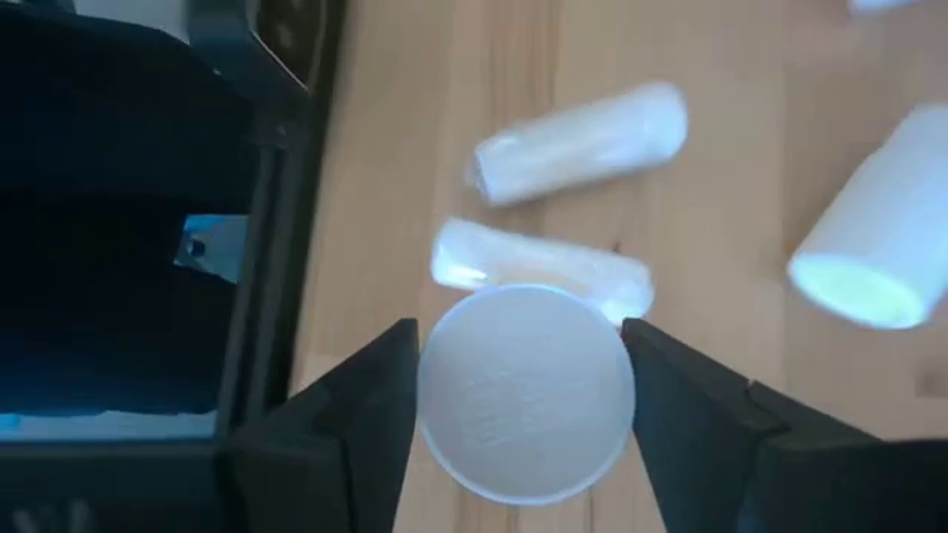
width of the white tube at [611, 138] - 0.028 m.
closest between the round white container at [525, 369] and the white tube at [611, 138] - The round white container.
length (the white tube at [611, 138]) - 0.080 m.
